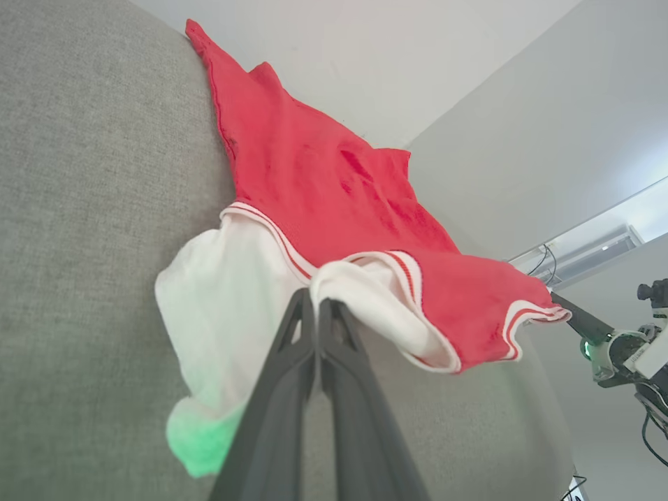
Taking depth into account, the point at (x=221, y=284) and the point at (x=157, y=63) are 196 millimeters apart.
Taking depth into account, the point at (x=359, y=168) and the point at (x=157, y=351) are 277 millimeters apart.
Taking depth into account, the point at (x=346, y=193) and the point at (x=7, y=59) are 253 millimeters apart.
